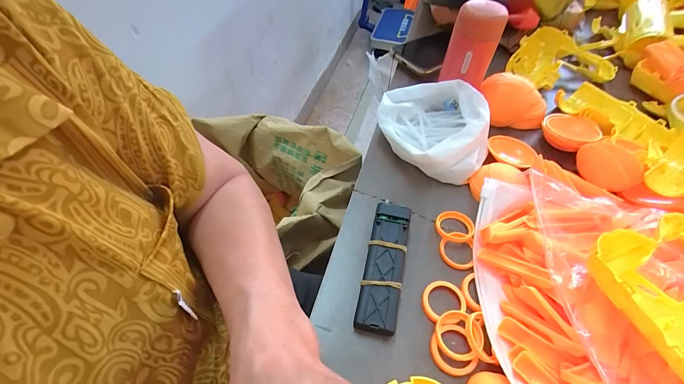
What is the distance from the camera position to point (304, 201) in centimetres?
51.5

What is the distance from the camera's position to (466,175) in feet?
1.09

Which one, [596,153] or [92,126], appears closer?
[92,126]

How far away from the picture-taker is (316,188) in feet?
1.73

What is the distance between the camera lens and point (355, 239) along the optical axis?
302mm

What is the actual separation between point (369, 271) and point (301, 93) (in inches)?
48.32

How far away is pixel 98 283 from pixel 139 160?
81mm

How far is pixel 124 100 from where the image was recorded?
195 mm

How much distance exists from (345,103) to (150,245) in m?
1.53

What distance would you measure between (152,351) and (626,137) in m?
0.51

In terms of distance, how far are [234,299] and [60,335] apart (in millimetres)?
80

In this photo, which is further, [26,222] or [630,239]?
[630,239]

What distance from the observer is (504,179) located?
0.31m

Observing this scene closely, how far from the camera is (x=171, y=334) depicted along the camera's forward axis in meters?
0.19

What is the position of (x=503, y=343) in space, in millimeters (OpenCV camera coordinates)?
(117, 109, 229)

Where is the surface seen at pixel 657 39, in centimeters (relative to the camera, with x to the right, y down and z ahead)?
(42.7, -20.7, 43.0)

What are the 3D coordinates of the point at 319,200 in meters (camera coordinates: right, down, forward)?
(-0.036, 0.014, 0.505)

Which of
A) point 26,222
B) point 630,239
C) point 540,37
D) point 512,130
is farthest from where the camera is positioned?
point 540,37

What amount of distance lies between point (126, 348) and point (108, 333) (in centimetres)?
1.4

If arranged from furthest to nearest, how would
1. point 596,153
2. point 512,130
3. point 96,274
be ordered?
point 512,130 > point 596,153 > point 96,274

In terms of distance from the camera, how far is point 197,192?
0.826 feet

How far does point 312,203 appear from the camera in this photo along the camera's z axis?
50.5 cm

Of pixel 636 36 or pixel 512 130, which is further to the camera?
pixel 636 36
